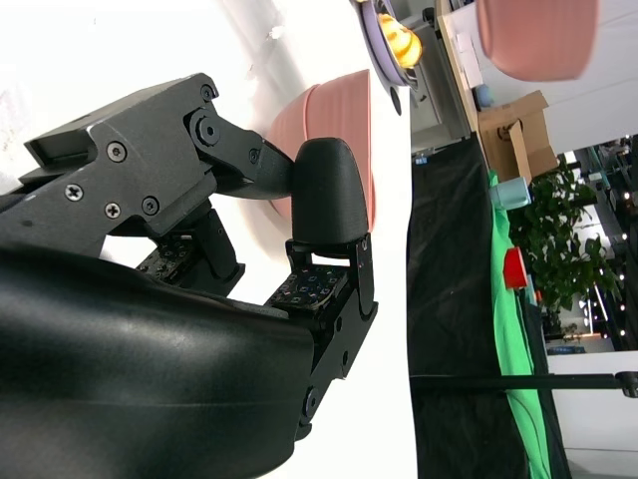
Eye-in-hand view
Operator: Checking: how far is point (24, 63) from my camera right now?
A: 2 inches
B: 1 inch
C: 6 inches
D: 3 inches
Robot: C: 6 inches
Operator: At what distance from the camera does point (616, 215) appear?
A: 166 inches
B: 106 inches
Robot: A: 166 inches
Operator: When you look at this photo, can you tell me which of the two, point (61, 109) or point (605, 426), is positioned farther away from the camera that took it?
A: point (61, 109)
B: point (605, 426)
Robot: B: point (605, 426)
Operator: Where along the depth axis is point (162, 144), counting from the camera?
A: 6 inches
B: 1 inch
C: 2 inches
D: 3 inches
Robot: D: 3 inches
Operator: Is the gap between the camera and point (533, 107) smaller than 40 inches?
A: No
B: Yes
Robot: A: No
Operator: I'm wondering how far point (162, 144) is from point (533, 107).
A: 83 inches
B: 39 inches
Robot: A: 83 inches
